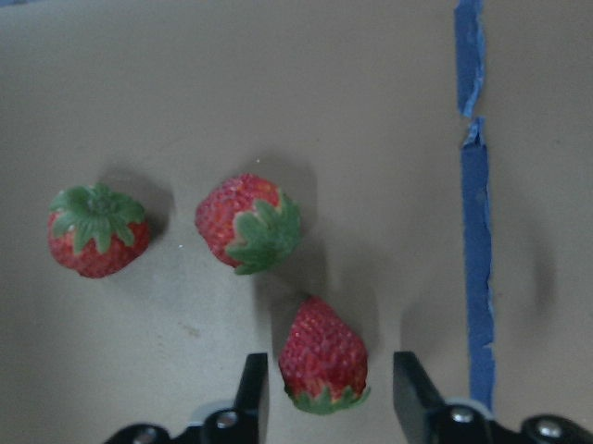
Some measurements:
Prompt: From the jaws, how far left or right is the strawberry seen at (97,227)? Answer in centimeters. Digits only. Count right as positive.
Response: -8

